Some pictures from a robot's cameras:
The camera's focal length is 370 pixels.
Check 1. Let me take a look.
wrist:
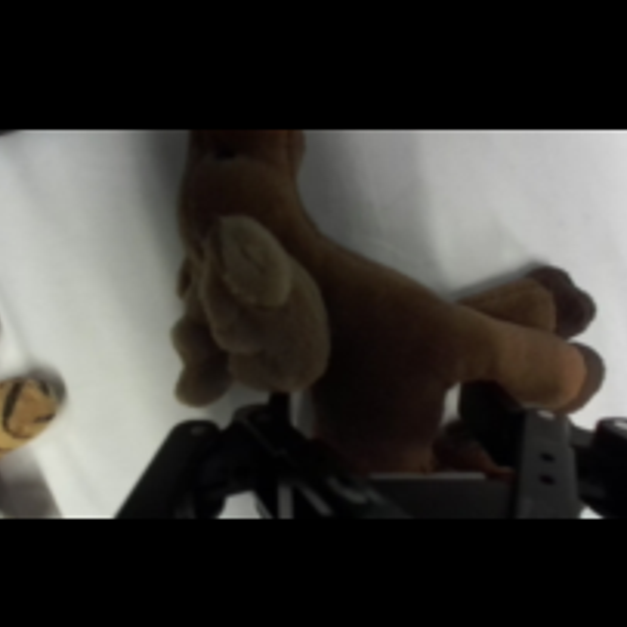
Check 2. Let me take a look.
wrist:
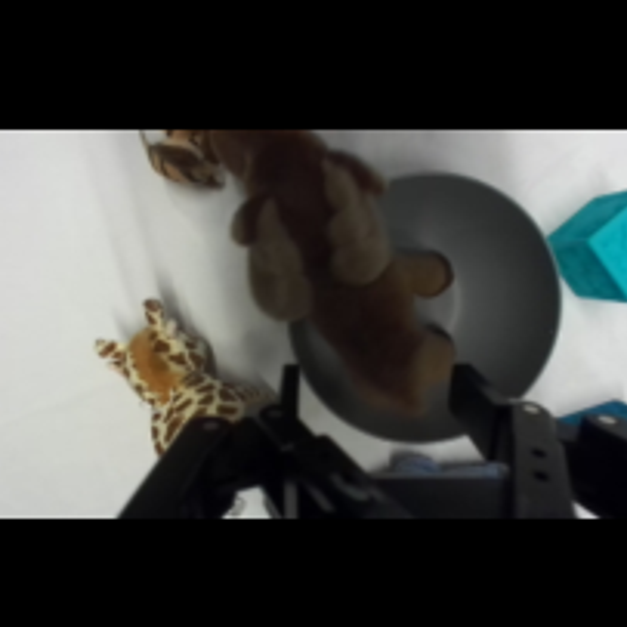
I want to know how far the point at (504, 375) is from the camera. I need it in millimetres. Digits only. 270
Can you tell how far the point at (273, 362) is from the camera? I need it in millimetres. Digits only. 305
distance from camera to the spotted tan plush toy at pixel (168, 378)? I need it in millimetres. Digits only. 247
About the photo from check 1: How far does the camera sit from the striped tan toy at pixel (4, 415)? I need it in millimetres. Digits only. 147
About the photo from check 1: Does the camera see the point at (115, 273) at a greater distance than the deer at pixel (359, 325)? yep
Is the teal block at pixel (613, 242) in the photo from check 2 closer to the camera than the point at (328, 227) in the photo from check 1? nope
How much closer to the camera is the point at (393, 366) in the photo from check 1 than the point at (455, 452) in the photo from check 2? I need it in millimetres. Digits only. 187
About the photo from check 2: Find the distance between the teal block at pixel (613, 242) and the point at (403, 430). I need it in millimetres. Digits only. 189
